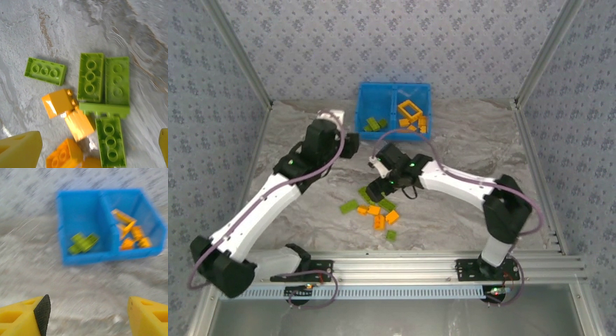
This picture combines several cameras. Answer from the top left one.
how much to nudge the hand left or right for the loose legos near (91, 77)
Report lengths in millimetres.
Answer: left 11 mm
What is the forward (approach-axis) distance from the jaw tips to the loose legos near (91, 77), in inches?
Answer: 4.0 in
